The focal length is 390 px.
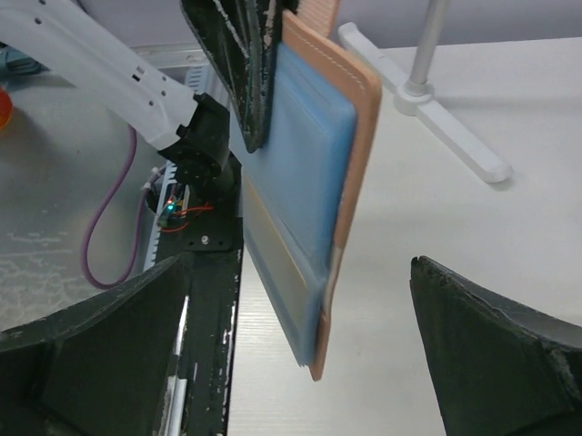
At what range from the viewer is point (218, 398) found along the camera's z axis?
43.4cm

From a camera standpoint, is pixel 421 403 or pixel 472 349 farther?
pixel 421 403

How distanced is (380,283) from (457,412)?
376mm

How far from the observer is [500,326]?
8.1 cm

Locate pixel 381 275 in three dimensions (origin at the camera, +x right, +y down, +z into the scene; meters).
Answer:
(0.111, 0.071, 0.478)

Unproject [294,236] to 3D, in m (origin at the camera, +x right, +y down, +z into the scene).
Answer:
(0.001, 0.008, 0.161)

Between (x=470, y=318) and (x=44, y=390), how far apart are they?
9.1cm

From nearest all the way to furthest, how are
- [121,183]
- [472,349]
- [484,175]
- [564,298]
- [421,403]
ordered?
[472,349] < [421,403] < [564,298] < [484,175] < [121,183]

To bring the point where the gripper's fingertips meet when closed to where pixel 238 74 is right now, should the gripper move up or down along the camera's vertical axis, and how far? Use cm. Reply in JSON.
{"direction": "up", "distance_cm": 7.7}

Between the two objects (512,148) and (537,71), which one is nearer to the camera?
(512,148)

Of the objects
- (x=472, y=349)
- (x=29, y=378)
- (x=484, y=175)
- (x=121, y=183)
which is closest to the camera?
(x=29, y=378)

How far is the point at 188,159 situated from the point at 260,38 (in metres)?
0.314

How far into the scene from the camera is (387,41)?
686 millimetres

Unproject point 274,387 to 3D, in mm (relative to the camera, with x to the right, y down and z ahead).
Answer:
(-18, 187, 433)

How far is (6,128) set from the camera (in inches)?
26.38

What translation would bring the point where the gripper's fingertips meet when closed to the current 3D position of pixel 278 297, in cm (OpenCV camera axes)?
(-0.8, 2.3, 4.9)

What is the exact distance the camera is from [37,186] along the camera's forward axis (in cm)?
60.4

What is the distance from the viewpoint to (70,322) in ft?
0.282

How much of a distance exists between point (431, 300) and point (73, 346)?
9.9 centimetres

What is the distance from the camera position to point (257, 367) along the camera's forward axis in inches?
17.55

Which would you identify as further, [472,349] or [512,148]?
[512,148]

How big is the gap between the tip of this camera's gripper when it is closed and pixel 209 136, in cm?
32.3

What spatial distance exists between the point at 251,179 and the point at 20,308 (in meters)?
0.473

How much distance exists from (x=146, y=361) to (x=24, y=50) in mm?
369

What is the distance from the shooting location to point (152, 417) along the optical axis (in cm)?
11.7

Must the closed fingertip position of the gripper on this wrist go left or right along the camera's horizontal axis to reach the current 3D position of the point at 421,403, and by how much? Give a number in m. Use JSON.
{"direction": "right", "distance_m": 0.135}

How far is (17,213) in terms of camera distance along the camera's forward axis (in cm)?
58.5
